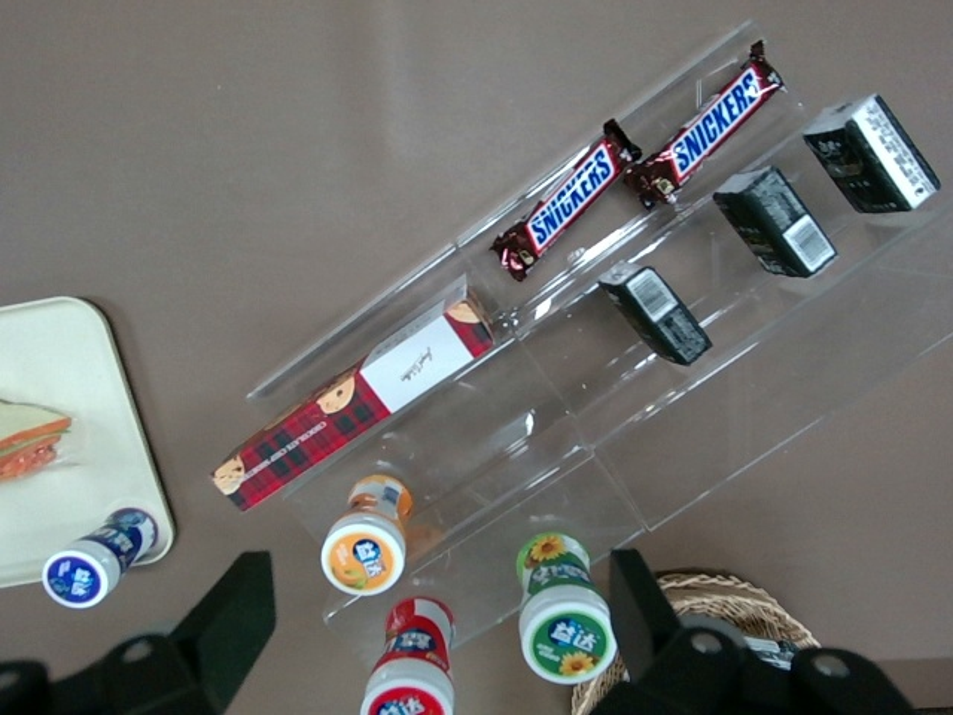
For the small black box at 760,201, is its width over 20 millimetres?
yep
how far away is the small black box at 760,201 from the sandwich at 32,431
About 643 millimetres apart.
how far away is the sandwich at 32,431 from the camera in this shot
Looks like 532 millimetres.
